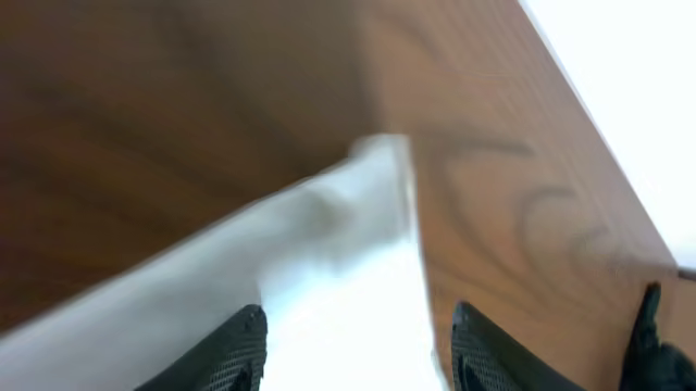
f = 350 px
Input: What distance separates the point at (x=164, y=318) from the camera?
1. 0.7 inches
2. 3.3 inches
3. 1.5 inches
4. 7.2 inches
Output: 2
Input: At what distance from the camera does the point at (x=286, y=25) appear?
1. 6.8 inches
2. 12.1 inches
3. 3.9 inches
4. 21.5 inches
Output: 3
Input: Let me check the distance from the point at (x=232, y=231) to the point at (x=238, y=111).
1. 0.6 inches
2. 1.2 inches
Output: 2
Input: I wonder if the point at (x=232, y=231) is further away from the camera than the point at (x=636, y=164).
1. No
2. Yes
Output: 1
